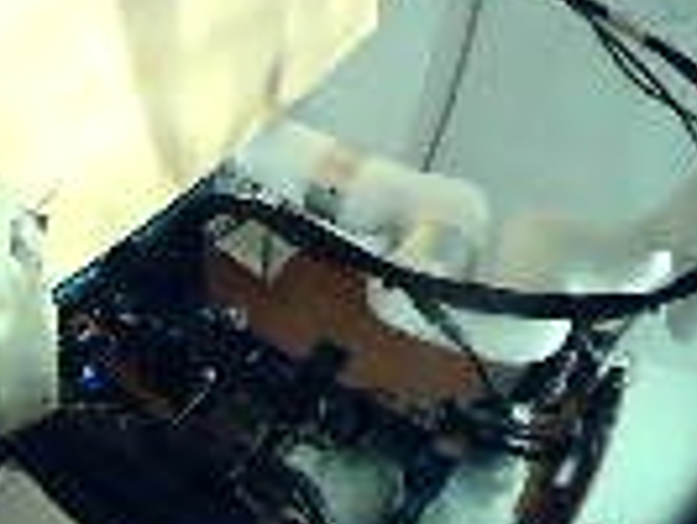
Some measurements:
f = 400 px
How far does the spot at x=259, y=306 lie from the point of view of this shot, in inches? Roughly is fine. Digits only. 71
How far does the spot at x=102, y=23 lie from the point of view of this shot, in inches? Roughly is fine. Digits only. 7
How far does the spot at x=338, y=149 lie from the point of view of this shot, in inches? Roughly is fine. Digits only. 19
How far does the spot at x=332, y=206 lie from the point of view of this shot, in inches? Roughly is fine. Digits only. 19
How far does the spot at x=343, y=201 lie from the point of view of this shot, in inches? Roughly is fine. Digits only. 19
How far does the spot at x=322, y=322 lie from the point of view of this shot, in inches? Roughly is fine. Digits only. 71
